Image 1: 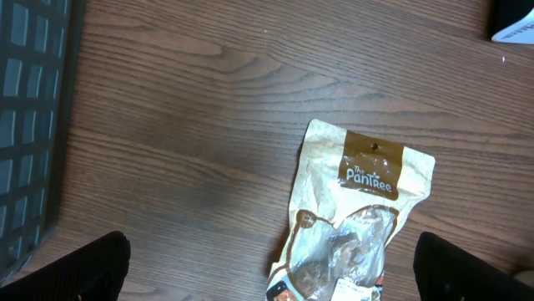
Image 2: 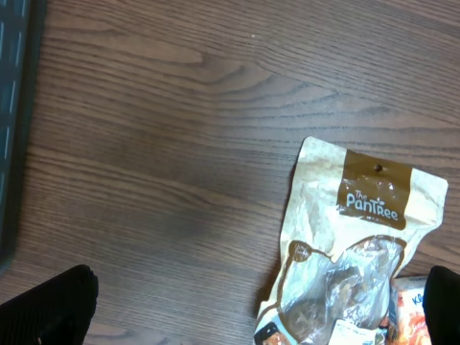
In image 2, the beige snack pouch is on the right.
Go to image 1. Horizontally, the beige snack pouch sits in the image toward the right.
